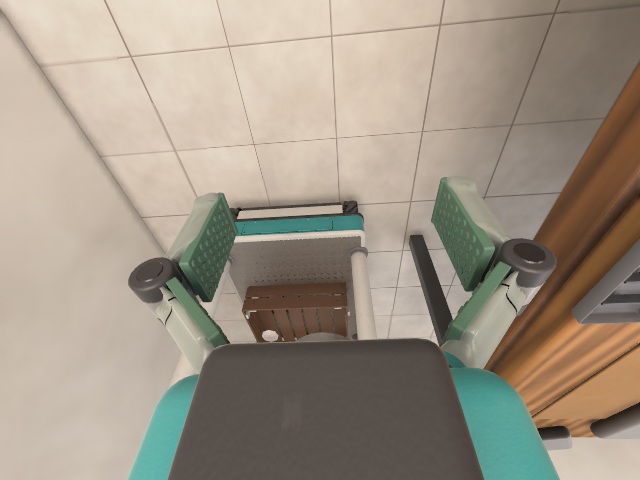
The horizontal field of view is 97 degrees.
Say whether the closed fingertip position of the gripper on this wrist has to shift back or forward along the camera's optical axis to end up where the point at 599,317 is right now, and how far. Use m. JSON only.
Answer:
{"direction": "forward", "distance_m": 0.215}

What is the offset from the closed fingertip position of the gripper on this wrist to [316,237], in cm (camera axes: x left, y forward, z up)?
(1.8, 88.8, -0.7)

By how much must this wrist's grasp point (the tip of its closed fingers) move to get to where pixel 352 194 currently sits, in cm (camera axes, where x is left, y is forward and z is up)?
(-13.0, 104.3, 17.2)

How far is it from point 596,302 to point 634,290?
0.05 meters

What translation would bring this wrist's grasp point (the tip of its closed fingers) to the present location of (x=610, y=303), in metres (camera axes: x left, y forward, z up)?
(-0.322, 0.185, -0.088)

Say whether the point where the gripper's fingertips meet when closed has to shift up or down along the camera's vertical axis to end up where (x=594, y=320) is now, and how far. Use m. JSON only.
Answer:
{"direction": "down", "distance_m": 0.115}

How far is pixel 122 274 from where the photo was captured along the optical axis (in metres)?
1.16

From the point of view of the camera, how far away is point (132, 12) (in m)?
0.78

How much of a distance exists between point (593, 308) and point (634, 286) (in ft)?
0.16

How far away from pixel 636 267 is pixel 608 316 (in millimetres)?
113

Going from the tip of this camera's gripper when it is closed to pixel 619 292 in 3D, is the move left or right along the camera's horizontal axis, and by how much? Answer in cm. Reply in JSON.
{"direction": "right", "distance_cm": 33.9}

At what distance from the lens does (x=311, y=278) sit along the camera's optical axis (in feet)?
3.89

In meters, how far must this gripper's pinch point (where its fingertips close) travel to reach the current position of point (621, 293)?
0.40

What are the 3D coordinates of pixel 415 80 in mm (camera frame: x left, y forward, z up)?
(-296, 880, 495)

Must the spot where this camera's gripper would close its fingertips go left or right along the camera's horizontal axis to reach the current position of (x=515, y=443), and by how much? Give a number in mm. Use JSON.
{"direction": "right", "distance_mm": 25}

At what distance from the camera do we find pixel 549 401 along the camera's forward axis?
595mm

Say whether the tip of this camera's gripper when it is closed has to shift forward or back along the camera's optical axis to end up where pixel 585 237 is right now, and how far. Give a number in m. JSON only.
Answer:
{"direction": "forward", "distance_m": 0.208}

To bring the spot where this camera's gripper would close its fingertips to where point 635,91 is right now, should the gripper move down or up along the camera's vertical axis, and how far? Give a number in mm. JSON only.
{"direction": "up", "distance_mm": 128}

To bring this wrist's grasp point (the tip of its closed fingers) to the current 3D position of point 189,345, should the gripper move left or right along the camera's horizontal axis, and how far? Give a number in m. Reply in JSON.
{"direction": "left", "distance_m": 0.043}

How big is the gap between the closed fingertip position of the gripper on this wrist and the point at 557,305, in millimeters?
444
